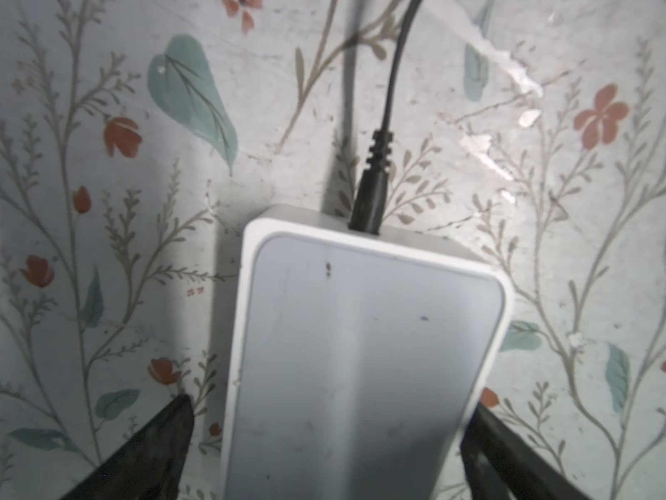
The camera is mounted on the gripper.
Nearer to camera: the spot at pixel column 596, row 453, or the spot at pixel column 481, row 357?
The nearer one is the spot at pixel column 481, row 357.
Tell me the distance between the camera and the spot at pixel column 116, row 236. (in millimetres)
It's 90 millimeters away.
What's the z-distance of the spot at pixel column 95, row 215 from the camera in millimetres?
It's 88 millimeters away.
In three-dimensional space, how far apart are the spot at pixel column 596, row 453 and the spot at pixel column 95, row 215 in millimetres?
200 millimeters or so.
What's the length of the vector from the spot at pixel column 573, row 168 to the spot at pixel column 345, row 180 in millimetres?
Around 66 millimeters.
